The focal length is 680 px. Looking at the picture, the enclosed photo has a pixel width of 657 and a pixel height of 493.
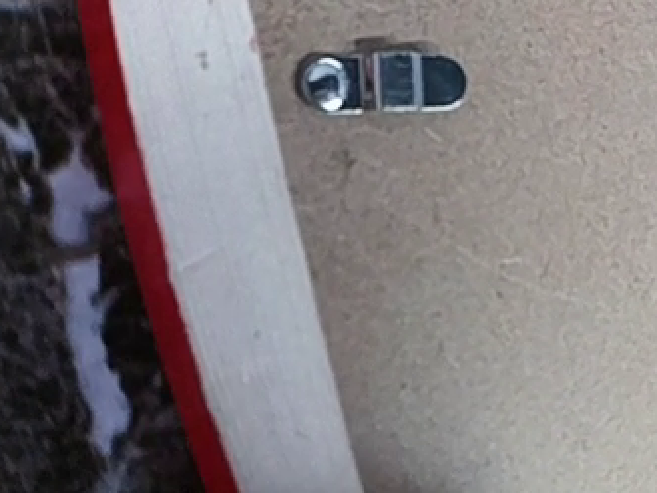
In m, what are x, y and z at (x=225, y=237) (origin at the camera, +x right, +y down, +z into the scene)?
(-0.013, -0.001, 0.084)

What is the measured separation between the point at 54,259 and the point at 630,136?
0.104m

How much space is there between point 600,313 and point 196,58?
0.283ft

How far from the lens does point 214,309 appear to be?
0.274 feet

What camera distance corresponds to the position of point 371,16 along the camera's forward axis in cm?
9.7

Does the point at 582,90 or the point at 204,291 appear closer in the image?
the point at 204,291

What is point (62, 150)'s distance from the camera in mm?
82

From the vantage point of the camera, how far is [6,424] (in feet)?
0.263

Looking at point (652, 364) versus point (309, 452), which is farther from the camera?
point (652, 364)

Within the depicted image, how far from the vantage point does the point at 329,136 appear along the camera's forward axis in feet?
0.315

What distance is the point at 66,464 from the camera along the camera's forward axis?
0.275 ft

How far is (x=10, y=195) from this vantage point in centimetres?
7.9

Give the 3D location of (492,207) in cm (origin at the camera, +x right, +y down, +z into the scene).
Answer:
(2.7, -0.6, 10.9)

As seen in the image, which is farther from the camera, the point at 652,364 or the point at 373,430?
the point at 652,364

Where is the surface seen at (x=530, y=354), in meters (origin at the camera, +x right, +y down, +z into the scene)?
(0.035, 0.019, 0.114)

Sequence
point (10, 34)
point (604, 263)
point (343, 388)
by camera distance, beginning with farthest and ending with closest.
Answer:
point (604, 263) → point (343, 388) → point (10, 34)

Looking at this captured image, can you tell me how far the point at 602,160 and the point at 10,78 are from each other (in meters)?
0.100

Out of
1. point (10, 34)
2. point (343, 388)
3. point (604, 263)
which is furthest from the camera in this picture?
point (604, 263)

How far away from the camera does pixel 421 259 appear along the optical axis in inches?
4.07

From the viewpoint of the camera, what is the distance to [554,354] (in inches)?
4.60

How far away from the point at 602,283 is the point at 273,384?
0.224ft

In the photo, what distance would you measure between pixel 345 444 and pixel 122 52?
0.195ft
